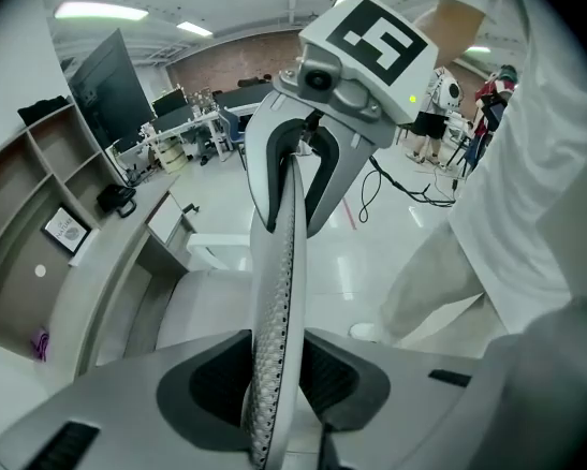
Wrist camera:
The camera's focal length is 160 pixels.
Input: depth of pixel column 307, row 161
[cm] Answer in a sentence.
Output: Pixel column 307, row 161 appears at a camera distance of 215.2 cm.
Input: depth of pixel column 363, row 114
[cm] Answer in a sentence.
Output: Pixel column 363, row 114 appears at a camera distance of 10.5 cm.
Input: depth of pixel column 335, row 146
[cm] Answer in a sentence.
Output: Pixel column 335, row 146 appears at a camera distance of 12.2 cm.
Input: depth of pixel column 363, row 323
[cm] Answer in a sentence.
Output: Pixel column 363, row 323 appears at a camera distance of 80.7 cm.
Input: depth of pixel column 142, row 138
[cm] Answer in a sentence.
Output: Pixel column 142, row 138 appears at a camera distance of 198.0 cm.
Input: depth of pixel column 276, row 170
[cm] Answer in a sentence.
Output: Pixel column 276, row 170 appears at a camera distance of 12.2 cm.
